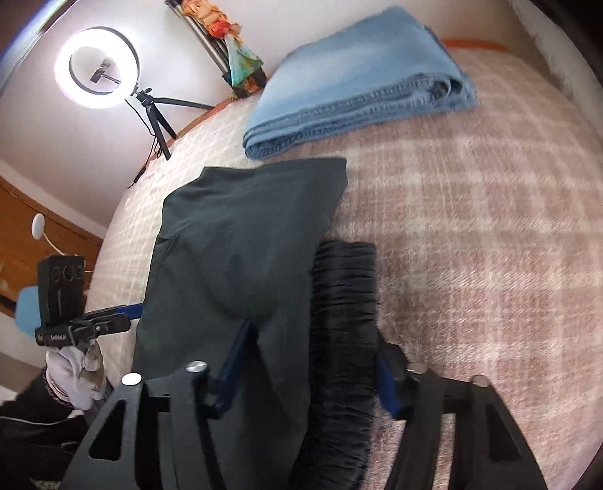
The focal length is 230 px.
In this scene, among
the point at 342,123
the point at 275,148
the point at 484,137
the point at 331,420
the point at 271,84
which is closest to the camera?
the point at 331,420

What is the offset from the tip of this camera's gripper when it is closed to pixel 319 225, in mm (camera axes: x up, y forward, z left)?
(57, 7, -9)

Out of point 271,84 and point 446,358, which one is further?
point 271,84

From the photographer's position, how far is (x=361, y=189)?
0.159 metres

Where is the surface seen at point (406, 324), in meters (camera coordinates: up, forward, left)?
(-0.034, 0.114, -0.056)

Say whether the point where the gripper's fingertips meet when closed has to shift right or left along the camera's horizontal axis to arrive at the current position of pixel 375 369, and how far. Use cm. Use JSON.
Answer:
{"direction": "right", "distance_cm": 3.0}

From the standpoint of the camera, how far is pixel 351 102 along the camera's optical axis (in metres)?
0.164

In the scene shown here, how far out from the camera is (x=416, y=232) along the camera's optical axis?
12.9 centimetres

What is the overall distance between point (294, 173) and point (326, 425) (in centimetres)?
16.3

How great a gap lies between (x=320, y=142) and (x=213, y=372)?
0.205 m

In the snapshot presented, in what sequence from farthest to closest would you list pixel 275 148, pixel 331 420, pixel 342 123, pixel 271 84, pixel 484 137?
pixel 271 84
pixel 275 148
pixel 342 123
pixel 484 137
pixel 331 420

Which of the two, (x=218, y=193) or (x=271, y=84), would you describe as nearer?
(x=218, y=193)

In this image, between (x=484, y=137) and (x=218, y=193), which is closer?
(x=484, y=137)

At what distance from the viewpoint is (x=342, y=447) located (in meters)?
0.083

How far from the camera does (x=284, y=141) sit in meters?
0.206

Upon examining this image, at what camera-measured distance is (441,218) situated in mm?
124

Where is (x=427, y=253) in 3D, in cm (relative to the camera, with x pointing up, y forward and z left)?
(0.5, 12.1, -7.2)

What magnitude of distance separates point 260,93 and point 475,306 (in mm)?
442

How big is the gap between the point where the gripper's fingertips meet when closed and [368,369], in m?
0.047

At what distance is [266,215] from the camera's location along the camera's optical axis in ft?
0.499

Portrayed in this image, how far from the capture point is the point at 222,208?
0.183 meters

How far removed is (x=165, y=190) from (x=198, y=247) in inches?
11.03

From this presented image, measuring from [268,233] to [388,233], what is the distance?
0.247 ft

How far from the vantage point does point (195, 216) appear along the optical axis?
19.8 centimetres

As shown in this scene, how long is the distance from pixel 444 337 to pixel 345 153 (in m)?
0.158

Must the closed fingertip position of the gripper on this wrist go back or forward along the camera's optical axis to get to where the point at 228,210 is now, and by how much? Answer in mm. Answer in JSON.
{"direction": "forward", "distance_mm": 46}

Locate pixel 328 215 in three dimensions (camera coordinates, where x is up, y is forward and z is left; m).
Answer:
(0.028, 0.141, -0.015)
